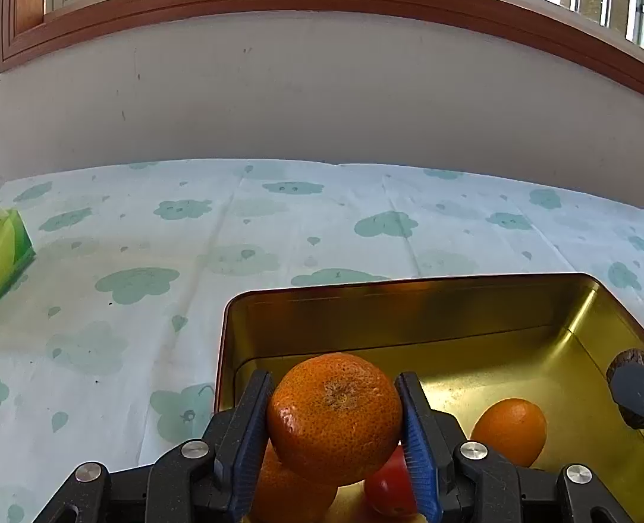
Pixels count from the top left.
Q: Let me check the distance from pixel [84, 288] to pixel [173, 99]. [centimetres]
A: About 42.1 cm
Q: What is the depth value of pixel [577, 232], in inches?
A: About 14.7 in
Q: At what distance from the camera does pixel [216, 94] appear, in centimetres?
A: About 53.8 cm
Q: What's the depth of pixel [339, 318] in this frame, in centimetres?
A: About 19.1 cm
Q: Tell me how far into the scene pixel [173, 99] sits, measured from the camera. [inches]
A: About 21.2 in
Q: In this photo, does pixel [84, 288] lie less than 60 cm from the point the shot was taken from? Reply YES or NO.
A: YES
